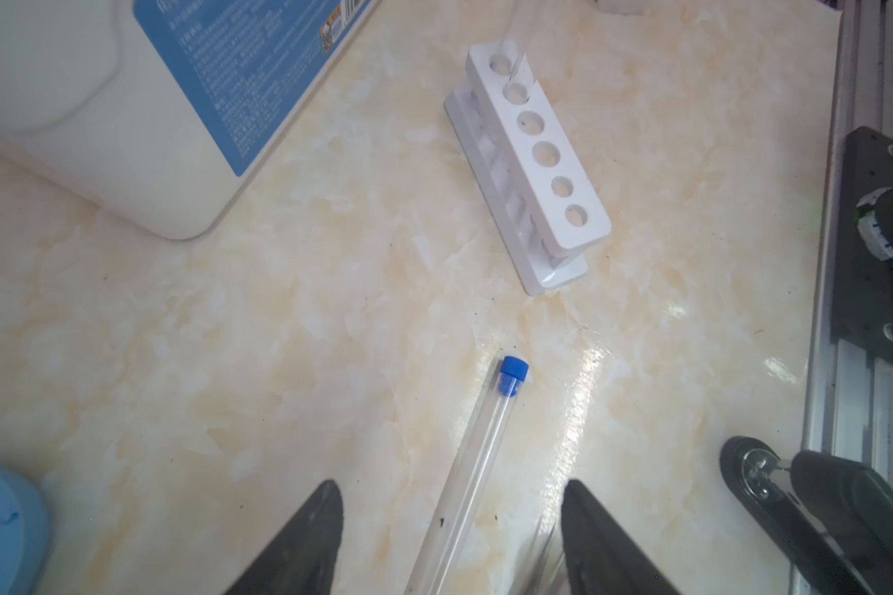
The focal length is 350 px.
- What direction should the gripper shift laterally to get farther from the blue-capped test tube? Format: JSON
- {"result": "left"}
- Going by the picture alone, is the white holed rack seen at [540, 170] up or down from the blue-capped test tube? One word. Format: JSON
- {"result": "up"}
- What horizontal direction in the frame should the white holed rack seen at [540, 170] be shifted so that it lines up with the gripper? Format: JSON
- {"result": "left"}
